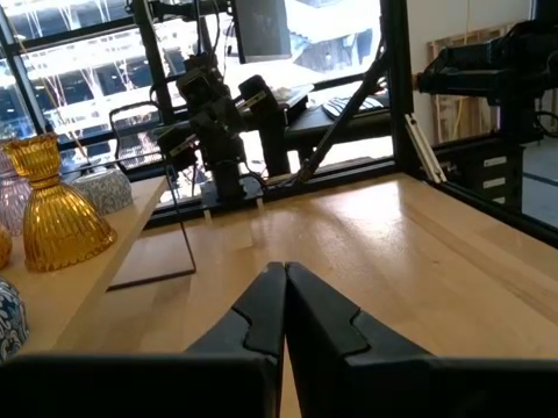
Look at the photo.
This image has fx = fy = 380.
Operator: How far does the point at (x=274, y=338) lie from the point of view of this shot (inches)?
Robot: 2.5
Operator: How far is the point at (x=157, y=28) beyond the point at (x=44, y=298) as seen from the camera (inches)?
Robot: 37.8
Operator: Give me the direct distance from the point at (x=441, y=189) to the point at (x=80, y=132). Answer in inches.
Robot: 132.7
